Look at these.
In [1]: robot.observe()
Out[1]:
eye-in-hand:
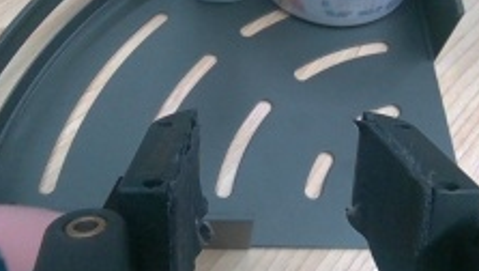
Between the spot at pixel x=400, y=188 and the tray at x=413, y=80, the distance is 177 mm.
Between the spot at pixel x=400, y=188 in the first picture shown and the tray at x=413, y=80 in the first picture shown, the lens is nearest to the spot at pixel x=400, y=188 in the first picture shown.
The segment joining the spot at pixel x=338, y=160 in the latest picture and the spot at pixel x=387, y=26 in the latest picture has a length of 89 mm.
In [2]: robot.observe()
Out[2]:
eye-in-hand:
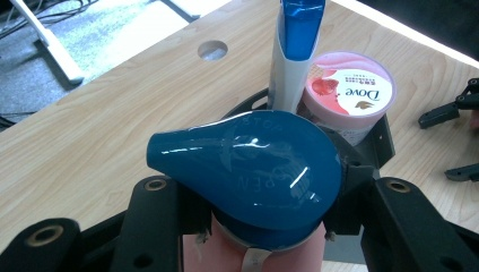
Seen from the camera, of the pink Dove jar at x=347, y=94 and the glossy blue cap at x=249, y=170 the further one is the pink Dove jar.
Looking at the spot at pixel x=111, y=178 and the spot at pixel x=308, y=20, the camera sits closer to the spot at pixel x=308, y=20.
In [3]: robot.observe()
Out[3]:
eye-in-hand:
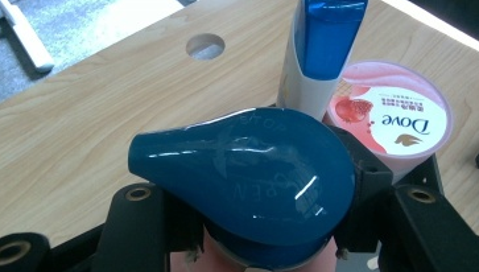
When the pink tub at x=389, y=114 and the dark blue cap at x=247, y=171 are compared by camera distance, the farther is the pink tub.
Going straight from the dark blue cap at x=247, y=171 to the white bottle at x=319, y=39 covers 99 mm.
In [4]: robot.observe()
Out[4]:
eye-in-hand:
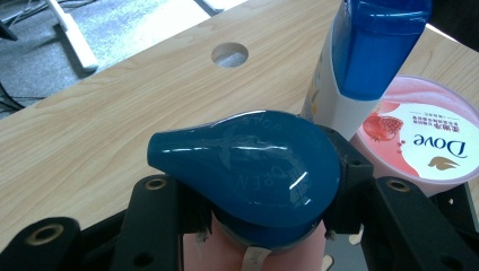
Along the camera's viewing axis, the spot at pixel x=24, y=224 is 223 mm out.
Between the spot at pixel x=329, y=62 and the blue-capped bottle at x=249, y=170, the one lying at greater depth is the spot at pixel x=329, y=62.
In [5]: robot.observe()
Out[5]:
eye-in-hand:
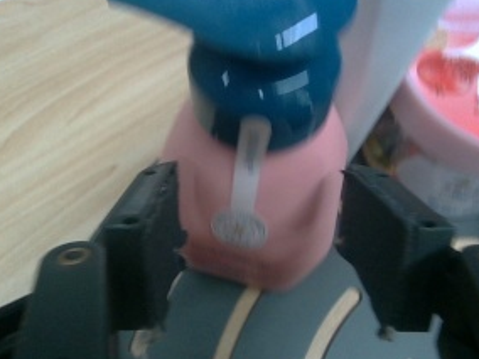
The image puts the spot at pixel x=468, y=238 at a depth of 201 mm.
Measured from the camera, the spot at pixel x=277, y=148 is 105 mm away.
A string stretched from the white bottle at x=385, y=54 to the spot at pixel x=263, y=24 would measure 59 mm.
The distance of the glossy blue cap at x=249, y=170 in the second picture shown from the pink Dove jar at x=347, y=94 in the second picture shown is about 218 mm.
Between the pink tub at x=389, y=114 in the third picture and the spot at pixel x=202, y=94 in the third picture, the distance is 191 mm.
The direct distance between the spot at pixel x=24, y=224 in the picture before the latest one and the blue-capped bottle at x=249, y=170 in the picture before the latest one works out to 261 mm.
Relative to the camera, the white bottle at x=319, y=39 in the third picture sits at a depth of 143 mm.
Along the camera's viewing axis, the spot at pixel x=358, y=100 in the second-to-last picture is 119 mm out.
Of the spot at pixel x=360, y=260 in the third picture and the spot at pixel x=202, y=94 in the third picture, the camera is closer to the spot at pixel x=360, y=260 in the third picture.
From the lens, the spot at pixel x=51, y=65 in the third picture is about 1199 mm away.
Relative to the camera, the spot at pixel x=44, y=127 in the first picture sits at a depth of 227 mm.
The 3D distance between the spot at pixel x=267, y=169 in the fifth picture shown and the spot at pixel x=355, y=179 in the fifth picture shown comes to 25 mm.
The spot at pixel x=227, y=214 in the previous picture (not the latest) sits 79 mm from the camera.
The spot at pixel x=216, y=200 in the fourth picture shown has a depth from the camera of 74 mm.
